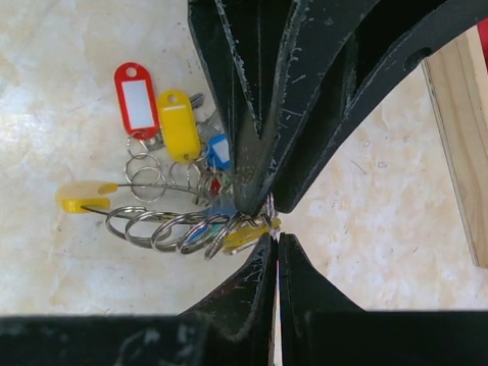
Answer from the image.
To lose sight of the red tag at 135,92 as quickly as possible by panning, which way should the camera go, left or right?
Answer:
right
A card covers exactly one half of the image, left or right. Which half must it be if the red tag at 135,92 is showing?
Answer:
right
